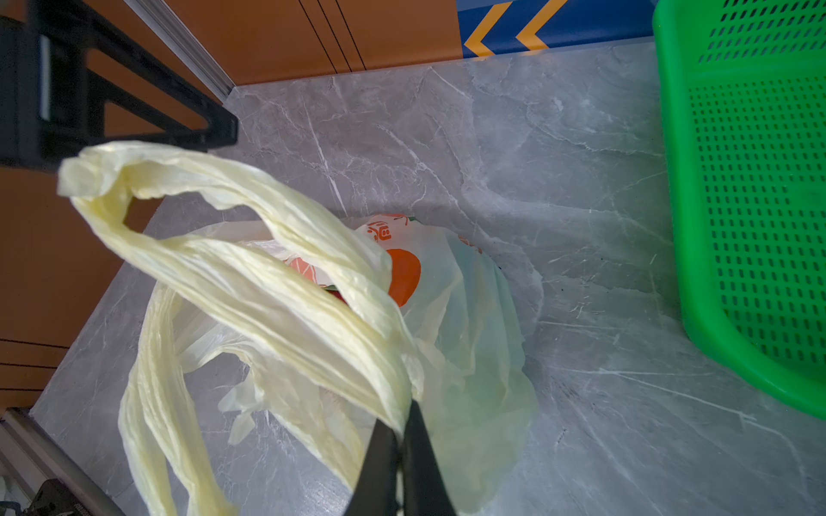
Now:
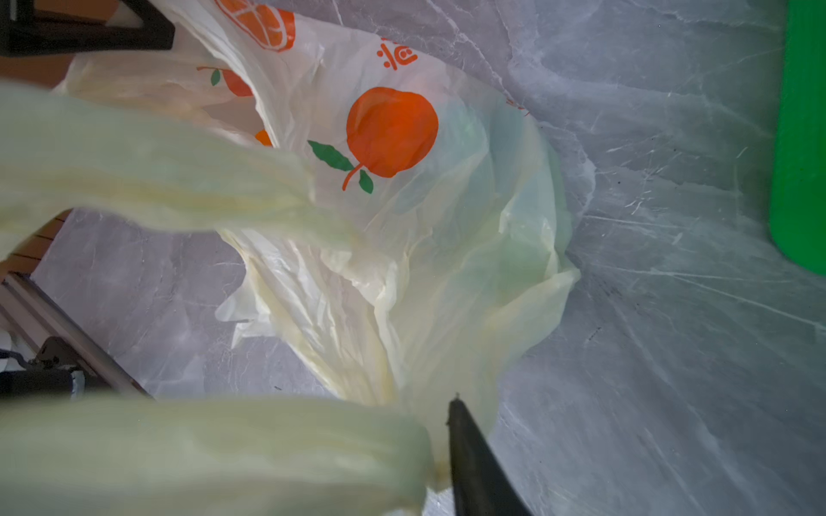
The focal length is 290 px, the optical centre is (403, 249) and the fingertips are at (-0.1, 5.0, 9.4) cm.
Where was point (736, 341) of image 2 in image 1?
[679, 434]
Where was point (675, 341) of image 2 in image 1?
[630, 438]
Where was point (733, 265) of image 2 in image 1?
[664, 361]
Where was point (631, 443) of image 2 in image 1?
out of view
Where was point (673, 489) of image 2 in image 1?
out of view
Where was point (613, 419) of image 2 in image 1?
out of view
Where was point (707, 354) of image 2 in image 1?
[658, 449]
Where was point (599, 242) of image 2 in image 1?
[553, 346]
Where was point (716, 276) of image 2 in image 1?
[653, 372]
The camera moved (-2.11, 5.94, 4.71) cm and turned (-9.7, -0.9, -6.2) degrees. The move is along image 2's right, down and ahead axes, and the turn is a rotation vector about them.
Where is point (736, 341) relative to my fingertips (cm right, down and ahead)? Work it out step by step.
Match in image 1: (679, 434)
Lens distortion: small
With the camera's turn undone = (679, 434) rotated by (9.7, 0.9, 6.2) degrees = (644, 399)
Parallax in x = 644 - 736 = -92 px
Pixels from centre = 644 - 403 = 241 px
Depth = (focal length * move right - pixels from centre * move ahead) / parallax = (290 * (-2.11) - 241 * 4.71) / (-92) = (-611.9 - 1135.11) / (-92) = -1747.01 / (-92) = 19.0 cm
Right of the camera ≈ 21.9 cm
Down from the camera ≈ 5.7 cm
Offset = (right, down, depth) - fingertips = (21.9, 5.7, 19.0) - (-0.1, 5.0, 9.4) = (22.0, 0.7, 9.6) cm
If I closed now, would that point be between the fingertips? no
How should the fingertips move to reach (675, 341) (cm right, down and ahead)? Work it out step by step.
Match in image 1: (630, 438)
Lens distortion: small
With the camera's turn undone = (630, 438) rotated by (9.7, 0.9, 6.2) degrees = (598, 397)
Parallax in x = 598 - 675 = -77 px
Pixels from centre = 598 - 403 = 195 px
Depth = (focal length * move right - pixels from centre * move ahead) / parallax = (290 * (-2.11) - 195 * 4.71) / (-77) = (-611.9 - 918.45) / (-77) = -1530.35 / (-77) = 19.9 cm
Right of the camera ≈ 18.8 cm
Down from the camera ≈ 5.9 cm
Offset = (right, down, depth) - fingertips = (18.8, 5.9, 19.9) - (-0.1, 5.0, 9.4) = (18.9, 0.9, 10.5) cm
If I closed now, would that point be between the fingertips? no
